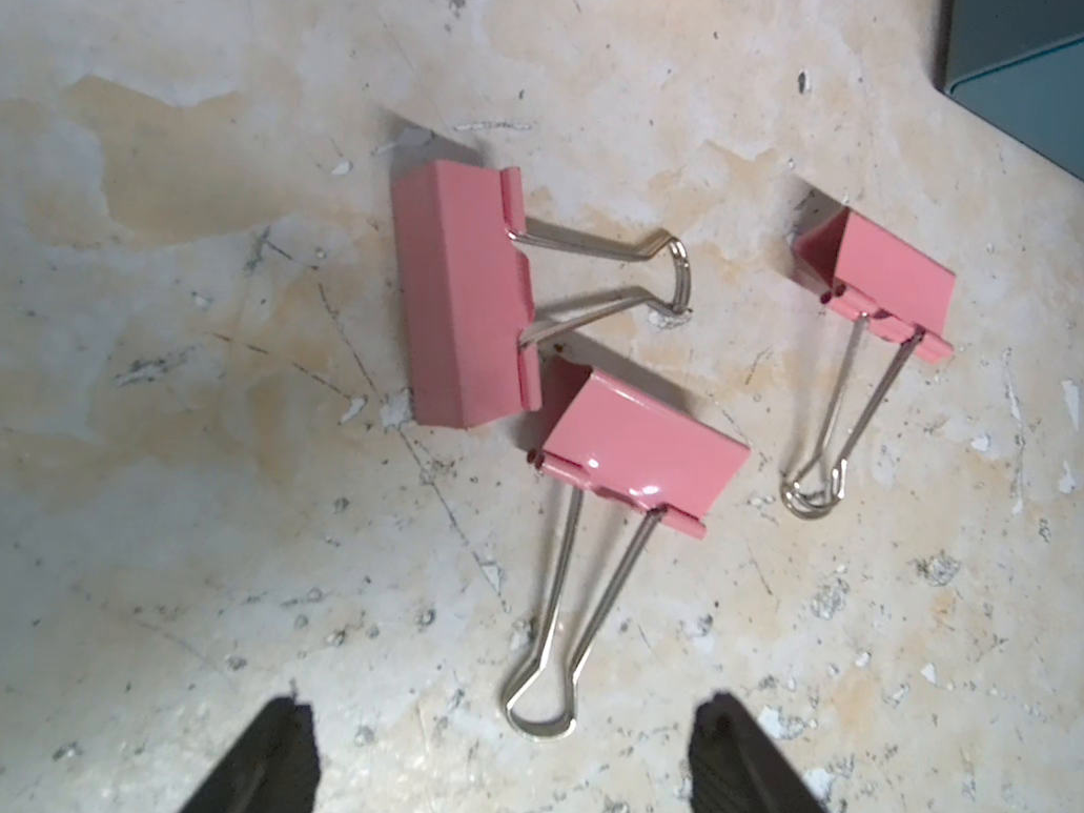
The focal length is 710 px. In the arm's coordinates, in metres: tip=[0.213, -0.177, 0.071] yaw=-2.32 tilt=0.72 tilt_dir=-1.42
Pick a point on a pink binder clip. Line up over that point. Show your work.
Pink binder clip: pixel (458, 205)
Where the gripper would land: (378, 603)
Error right in the image ≈ 0.011 m
Error up in the image ≈ 0.077 m
Image right, in the arm's axes = (cos(yaw), sin(yaw)) = (cos(-2.32), sin(-2.32)) = (-0.681, -0.732)
Image up, in the arm's axes = (-sin(yaw), cos(yaw)) = (0.732, -0.681)
Move = error right × image right + error up × image up = 0.011 × (-0.681, -0.732) + 0.077 × (0.732, -0.681) = (0.049, -0.060) m
Target = tip + move = (0.213, -0.177) + (0.049, -0.060) = (0.262, -0.237) m
Length of the move = √(0.049² + (-0.060)²) = 0.077 m
Lined up before the move (within 0.02 m)? 0.077 ≥ 0.02, so no
